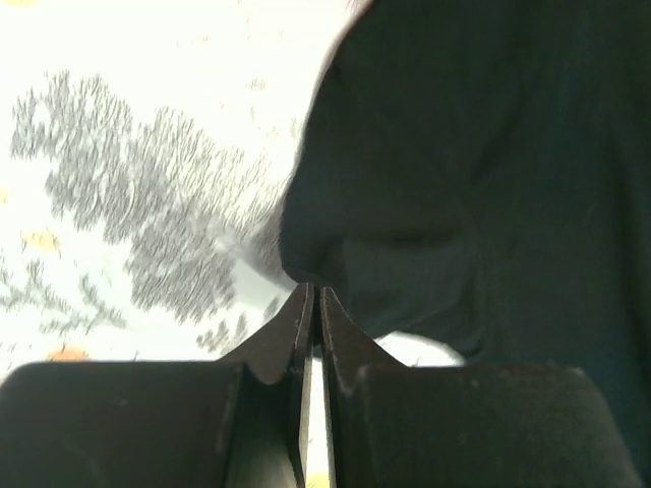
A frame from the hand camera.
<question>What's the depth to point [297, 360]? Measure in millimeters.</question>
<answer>roughly 90 mm</answer>
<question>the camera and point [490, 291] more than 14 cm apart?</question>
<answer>yes</answer>
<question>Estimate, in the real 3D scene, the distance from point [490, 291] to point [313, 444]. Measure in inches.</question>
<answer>roughly 6.0 in</answer>
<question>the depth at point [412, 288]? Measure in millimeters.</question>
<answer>roughly 249 mm</answer>
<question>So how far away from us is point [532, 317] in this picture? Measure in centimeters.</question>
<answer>roughly 27.5 cm</answer>
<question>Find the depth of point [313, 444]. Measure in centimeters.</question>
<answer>roughly 25.1 cm</answer>
